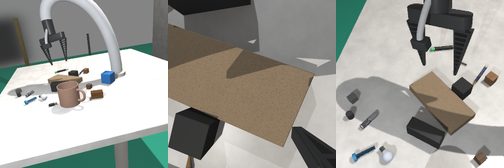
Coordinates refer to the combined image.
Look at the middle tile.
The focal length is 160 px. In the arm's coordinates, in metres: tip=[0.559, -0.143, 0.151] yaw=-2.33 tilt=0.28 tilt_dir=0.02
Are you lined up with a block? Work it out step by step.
Block: pixel (193, 132)
Going straight down, the gripper lands at: (244, 107)
Gap right in the picture ≈ -0.052 m
Gap up in the picture ≈ -0.028 m
Picture right, in the arm's axes = (cos(yaw), sin(yaw)) = (cos(-2.33), sin(-2.33)) = (-0.688, -0.725)
Picture up, in the arm's axes = (-sin(yaw), cos(yaw)) = (0.725, -0.688)
Move = gap right × picture right + gap up × picture up = -0.052 × (-0.688, -0.725) + (-0.028) × (0.725, -0.688) = (0.015, 0.057) m
Target = tip + move = (0.559, -0.143) + (0.015, 0.057) = (0.574, -0.086) m
Length of the move = √(0.015² + 0.057²) = 0.059 m
Lined up (within 0.02 m)? 0.059 ≥ 0.02, so no
